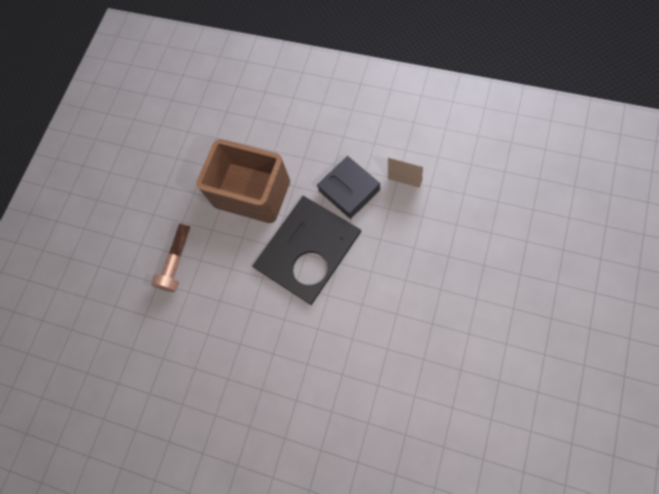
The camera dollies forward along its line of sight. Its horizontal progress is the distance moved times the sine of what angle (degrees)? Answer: 19
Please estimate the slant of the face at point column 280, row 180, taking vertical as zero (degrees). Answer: 1
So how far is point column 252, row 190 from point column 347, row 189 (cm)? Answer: 15.1
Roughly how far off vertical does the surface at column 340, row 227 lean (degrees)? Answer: 90
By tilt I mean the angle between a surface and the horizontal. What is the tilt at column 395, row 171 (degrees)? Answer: 90
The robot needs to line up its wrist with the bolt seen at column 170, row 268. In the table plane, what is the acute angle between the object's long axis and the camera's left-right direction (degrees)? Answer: 76
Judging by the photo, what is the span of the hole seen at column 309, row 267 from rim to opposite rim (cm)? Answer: 5.2
